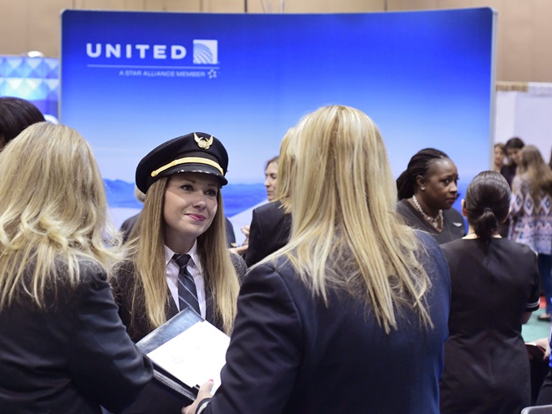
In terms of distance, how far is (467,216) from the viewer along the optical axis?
318cm

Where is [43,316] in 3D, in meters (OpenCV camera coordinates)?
(-0.46, 0.22, 1.62)

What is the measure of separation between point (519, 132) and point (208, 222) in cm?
834

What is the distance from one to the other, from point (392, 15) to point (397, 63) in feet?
1.08

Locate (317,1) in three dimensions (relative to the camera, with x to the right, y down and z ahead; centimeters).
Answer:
(58, -291, 1153)

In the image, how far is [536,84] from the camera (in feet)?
33.5

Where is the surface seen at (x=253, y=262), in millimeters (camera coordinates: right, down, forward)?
(-106, 255, 3778)

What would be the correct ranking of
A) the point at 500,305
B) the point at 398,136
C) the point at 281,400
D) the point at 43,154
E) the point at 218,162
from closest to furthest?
the point at 281,400, the point at 43,154, the point at 218,162, the point at 500,305, the point at 398,136

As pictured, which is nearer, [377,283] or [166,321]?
[377,283]

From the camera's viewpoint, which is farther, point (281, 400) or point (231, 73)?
point (231, 73)

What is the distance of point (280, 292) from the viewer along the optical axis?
1.40 meters

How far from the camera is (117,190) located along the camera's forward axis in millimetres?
5545

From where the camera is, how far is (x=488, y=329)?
10.00 ft

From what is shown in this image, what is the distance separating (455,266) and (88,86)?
129 inches

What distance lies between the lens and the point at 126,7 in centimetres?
1125

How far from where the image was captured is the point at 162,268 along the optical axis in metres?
2.14

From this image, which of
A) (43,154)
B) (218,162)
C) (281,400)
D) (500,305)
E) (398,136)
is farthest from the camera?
(398,136)

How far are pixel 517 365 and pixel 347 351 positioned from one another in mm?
1851

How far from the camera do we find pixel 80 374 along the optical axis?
1669mm

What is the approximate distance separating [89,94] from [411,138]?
7.22 feet

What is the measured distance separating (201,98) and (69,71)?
0.89 m

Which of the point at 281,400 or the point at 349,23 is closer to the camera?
the point at 281,400

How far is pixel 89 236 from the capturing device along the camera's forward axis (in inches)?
69.6
